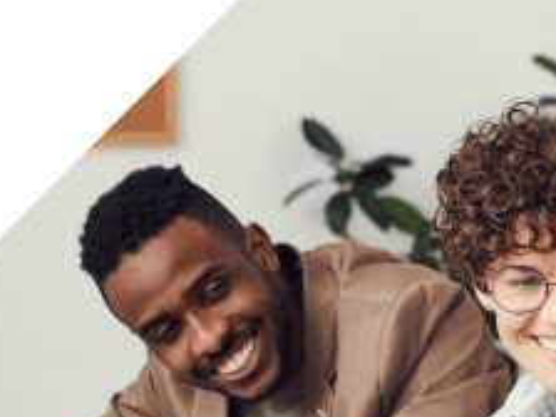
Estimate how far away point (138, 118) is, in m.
2.634
